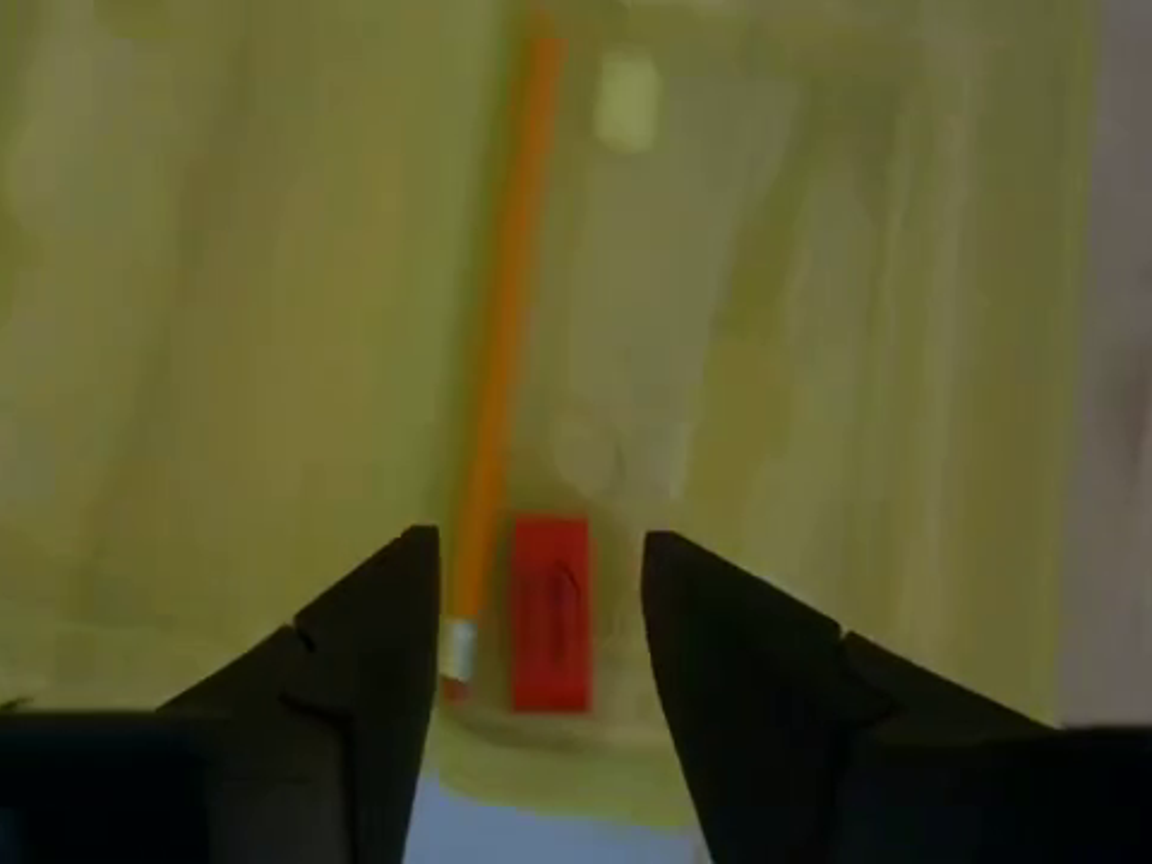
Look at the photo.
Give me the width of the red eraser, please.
19 millimetres or so.
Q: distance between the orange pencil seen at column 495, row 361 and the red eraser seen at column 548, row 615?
Best guess: 66 millimetres.
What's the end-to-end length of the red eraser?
It measures roughly 48 millimetres.
